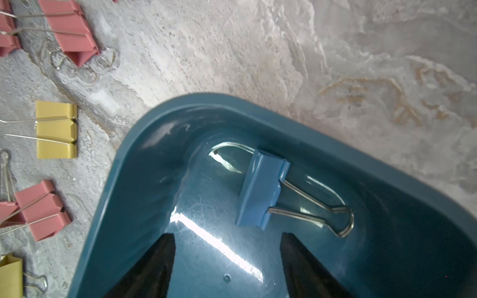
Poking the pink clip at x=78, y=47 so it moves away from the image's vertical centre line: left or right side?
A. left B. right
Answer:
B
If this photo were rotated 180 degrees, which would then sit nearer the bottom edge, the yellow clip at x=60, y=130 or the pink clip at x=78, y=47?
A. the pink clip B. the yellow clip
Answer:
A
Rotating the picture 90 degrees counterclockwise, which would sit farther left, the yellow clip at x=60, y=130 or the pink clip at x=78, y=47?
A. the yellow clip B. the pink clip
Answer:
B
